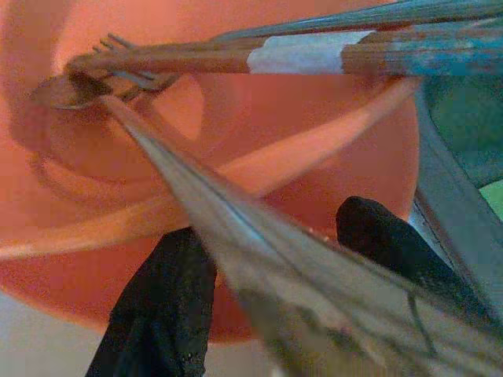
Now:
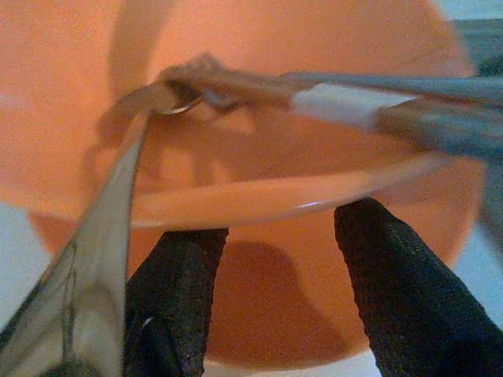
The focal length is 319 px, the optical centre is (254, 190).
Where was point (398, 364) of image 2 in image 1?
on the gripper
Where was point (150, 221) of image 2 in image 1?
moved
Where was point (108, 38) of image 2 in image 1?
out of view
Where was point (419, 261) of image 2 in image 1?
on the gripper
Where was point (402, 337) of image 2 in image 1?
on the gripper
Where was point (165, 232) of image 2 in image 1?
on the gripper
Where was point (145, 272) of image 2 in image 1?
on the gripper
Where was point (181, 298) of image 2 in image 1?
on the gripper
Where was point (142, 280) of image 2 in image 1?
on the gripper
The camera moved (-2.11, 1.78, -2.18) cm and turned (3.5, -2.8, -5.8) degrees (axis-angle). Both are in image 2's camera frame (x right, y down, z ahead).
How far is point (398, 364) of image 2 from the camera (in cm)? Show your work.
Match in image 1: it moves with the camera, so can't triangulate
Depth by eye ≈ 6.4 cm
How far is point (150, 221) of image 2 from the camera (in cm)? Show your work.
Match in image 1: it moved, so can't triangulate
Depth by eye ≈ 6.8 cm
